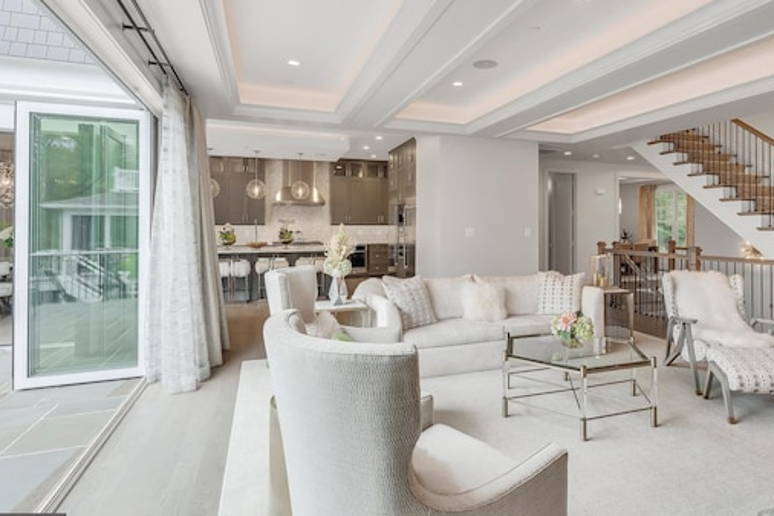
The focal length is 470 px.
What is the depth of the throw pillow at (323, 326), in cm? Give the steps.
Opposite edges: (305, 327), (341, 327)
True size ≈ 25.1 cm
Size in the image = 341 - 305 = 36 px
Distance from the camera = focal length × true size / size in the image = 470 × 25.1 / 36 = 327.7 cm
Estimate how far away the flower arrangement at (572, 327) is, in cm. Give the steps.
Opposite edges: (550, 328), (593, 328)
True size ≈ 32.1 cm
Size in the image = 593 - 550 = 43 px
Distance from the camera = focal length × true size / size in the image = 470 × 32.1 / 43 = 350.9 cm
